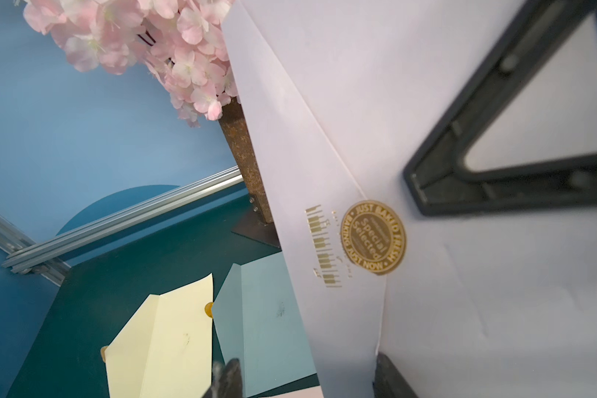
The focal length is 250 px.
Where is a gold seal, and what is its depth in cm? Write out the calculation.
Position in the image: (372, 234)
Edges: (342, 221), (404, 250)
Size in the image = √((404 - 342)² + (250 - 221)²) = 68 px
Actual size ≈ 2.4 cm
Depth = focal length × actual size / size in the image = 250 × 2.4 / 68 = 8.8 cm
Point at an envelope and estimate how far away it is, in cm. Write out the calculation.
Position in the image: (158, 353)
Edges: (107, 348), (211, 348)
Size in the image = 211 - 107 = 104 px
Actual size ≈ 15.3 cm
Depth = focal length × actual size / size in the image = 250 × 15.3 / 104 = 36.8 cm
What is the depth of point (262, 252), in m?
0.482
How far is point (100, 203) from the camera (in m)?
0.542
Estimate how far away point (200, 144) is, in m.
0.530
